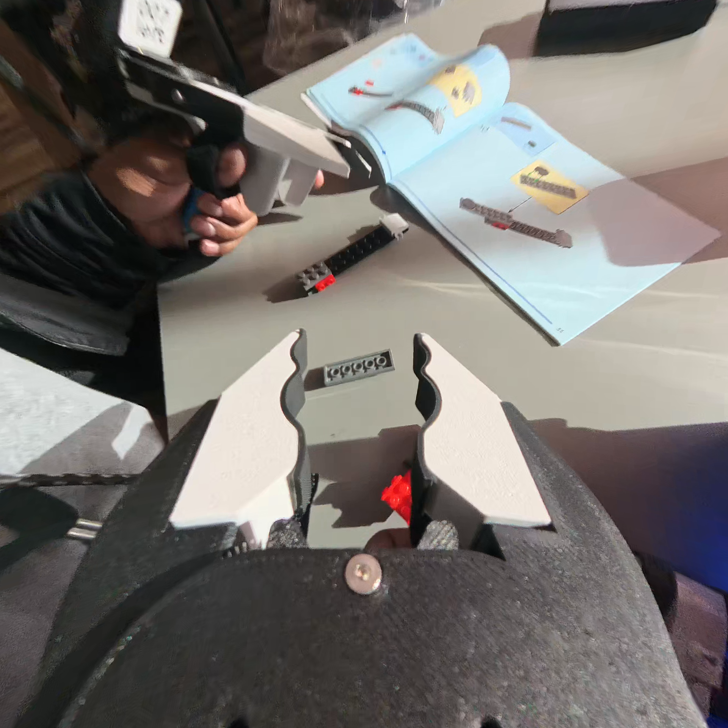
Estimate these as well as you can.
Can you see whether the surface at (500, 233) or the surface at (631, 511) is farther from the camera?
The surface at (500, 233) is farther.
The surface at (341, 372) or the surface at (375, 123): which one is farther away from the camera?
My answer is the surface at (375, 123).
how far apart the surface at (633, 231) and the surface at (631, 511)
About 7.0 inches apart.
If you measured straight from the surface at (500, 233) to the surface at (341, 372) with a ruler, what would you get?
The distance is about 6.1 inches.
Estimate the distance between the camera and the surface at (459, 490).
It's 2.7 inches away.
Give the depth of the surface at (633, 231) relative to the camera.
Its depth is about 8.1 inches.
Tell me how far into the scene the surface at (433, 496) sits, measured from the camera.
It's 2.8 inches away.
